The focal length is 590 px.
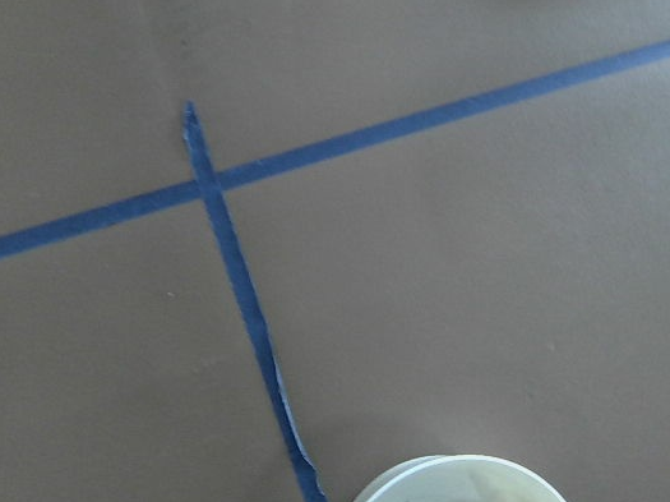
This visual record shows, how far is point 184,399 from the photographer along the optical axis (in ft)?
0.90

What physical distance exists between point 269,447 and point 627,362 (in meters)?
0.19

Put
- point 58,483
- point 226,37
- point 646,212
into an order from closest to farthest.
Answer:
point 58,483
point 226,37
point 646,212

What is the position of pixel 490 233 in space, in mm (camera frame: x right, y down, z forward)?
(81, -9, 306)

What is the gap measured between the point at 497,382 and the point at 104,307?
0.19 metres

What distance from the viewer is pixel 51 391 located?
10.52 inches

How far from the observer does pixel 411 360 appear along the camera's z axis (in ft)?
0.96

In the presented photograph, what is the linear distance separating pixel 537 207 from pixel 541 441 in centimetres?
12.2

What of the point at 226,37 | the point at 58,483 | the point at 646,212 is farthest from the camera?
the point at 646,212

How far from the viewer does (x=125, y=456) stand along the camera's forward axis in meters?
0.27

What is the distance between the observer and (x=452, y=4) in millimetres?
316

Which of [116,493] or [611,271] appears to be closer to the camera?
[116,493]

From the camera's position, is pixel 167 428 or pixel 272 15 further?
pixel 272 15

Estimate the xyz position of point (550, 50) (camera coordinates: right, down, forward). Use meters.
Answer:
(0.118, -0.109, 0.321)

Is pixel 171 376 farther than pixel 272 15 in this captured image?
No

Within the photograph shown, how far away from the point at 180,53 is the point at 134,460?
0.19 metres

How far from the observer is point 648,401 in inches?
12.23

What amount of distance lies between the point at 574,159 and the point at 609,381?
121 millimetres

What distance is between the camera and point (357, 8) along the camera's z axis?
1.008ft

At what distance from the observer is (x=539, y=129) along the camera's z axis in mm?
315

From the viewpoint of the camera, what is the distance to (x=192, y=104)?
11.40 inches

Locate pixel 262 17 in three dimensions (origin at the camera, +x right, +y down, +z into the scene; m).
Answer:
(-0.036, -0.116, 0.299)

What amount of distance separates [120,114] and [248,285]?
3.91 inches
